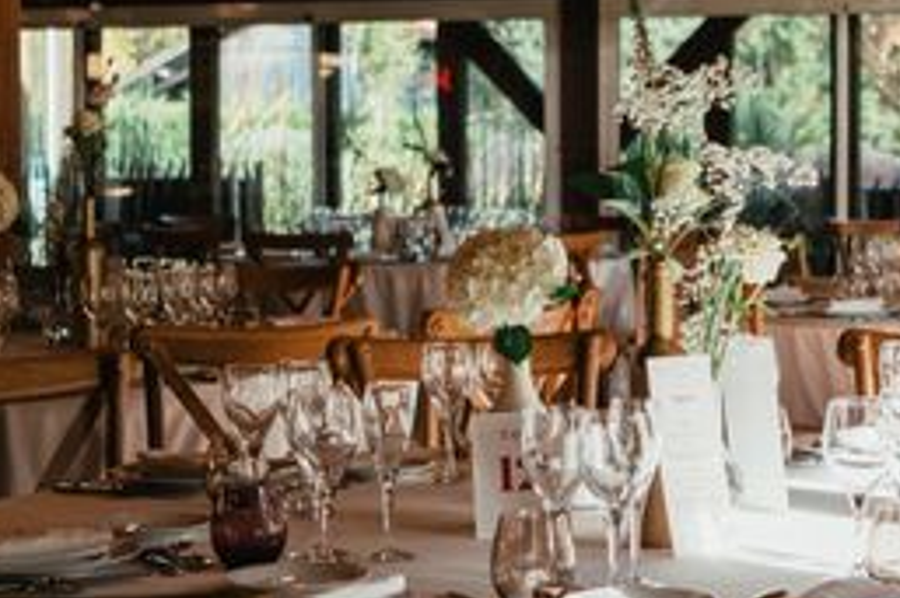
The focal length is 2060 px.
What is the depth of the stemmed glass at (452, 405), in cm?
323.2
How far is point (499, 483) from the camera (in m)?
2.86
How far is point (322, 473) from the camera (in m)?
2.90
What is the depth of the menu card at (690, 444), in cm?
284.4
